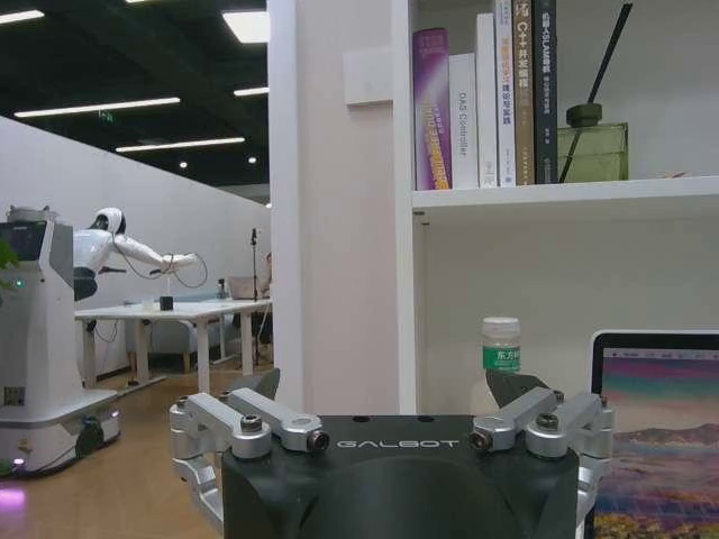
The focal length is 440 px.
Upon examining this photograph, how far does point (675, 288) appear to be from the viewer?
0.641 metres

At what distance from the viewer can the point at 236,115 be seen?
606.2 centimetres

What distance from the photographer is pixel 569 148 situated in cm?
55.3

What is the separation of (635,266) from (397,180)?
0.415 meters

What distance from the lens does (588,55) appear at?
659mm

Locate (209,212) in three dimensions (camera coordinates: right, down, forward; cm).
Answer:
(-179.4, -74.9, 530.7)

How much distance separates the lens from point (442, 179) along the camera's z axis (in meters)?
0.528

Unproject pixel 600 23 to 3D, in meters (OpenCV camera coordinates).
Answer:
(0.358, -0.376, 0.654)

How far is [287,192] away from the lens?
0.755 meters

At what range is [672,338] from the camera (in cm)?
31.4

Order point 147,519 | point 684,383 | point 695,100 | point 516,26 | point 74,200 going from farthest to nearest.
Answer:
point 74,200
point 147,519
point 695,100
point 516,26
point 684,383

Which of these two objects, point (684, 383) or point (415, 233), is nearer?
point (684, 383)

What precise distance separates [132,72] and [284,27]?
6.158 metres

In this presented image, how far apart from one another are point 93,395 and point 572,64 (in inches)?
109.62

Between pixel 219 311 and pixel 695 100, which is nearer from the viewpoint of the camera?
pixel 695 100

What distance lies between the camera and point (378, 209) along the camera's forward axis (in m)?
0.734

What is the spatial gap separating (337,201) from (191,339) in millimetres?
3722

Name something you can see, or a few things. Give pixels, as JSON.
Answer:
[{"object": "small white bottle", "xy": [499, 362]}]
